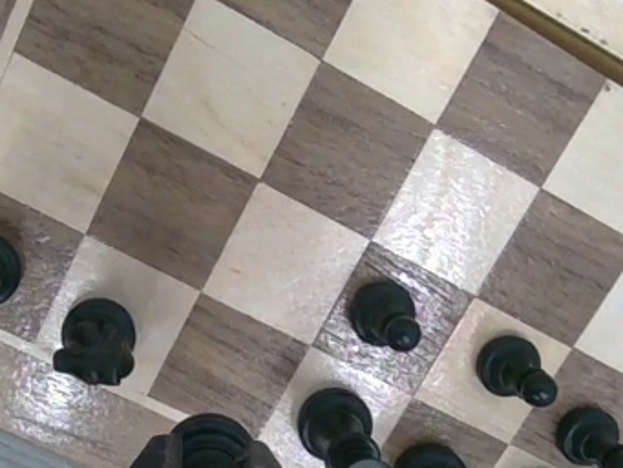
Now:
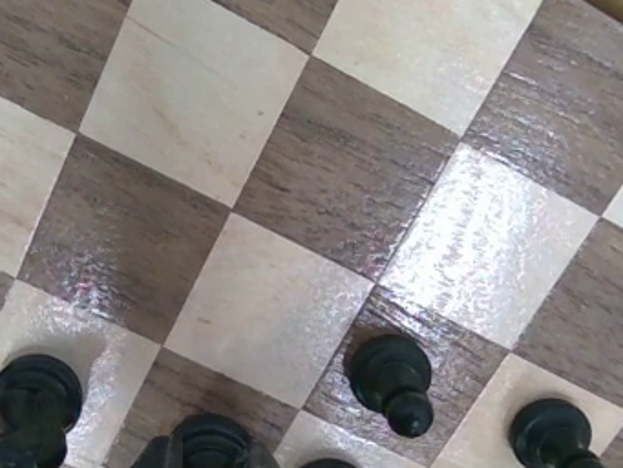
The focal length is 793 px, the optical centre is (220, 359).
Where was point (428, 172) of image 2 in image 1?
[410, 152]
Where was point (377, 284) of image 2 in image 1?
[371, 241]
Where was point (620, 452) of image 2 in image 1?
[563, 381]
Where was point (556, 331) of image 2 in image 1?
[510, 280]
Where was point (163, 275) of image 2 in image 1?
[204, 232]
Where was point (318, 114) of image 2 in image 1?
[327, 105]
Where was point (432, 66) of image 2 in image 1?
[412, 70]
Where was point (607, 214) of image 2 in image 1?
[546, 186]
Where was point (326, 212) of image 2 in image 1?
[332, 183]
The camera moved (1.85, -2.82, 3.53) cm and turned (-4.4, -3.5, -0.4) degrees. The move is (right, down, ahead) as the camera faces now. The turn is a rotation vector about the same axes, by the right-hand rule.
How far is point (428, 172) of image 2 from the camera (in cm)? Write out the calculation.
Match in image 1: (410, 152)
Lens distortion: small
Without the rotation = (410, 152) rotated by (4.4, 3.5, 0.4) degrees = (469, 83)
Shift in y = 83 − 172 = -89 px
Pixels from centre = 83 − 359 = -276 px
Depth = (focal length × move down − pixels from centre × move ahead) ÷ shift = (793 × (-2.82) − (-276) × 3.53) ÷ (-89) = (-2236.26 − (-974.28)) ÷ (-89) = -1261.98 ÷ (-89) = 14.2 cm
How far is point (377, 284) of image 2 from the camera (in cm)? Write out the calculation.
Match in image 1: (371, 241)
Lens distortion: small
Without the rotation = (371, 241) rotated by (4.4, 3.5, 0.4) degrees = (426, 177)
Shift in y = 177 − 284 = -107 px
Pixels from centre = 177 − 359 = -182 px
Depth = (focal length × move down − pixels from centre × move ahead) ÷ shift = (793 × (-2.82) − (-182) × 3.53) ÷ (-107) = (-2236.26 − (-642.46)) ÷ (-107) = -1593.8 ÷ (-107) = 14.9 cm
